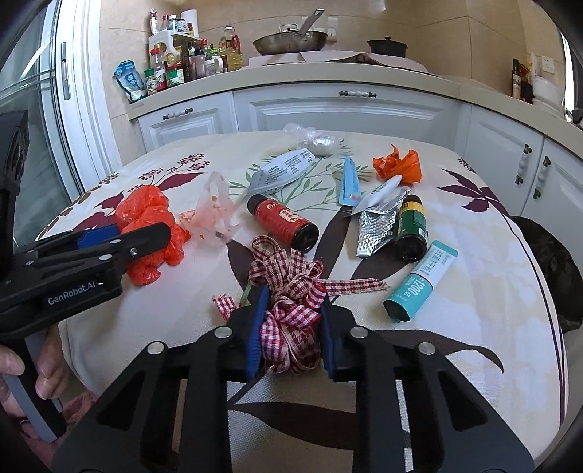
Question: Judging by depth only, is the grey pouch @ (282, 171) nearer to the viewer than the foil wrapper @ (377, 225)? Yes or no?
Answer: No

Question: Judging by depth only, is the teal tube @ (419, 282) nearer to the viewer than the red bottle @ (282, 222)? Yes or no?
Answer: Yes

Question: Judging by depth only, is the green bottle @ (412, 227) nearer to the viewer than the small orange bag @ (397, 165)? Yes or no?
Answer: Yes

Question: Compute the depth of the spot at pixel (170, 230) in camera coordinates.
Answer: 15.7 cm

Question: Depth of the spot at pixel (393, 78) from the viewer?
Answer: 52.3 cm

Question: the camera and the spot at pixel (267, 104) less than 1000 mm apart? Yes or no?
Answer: Yes

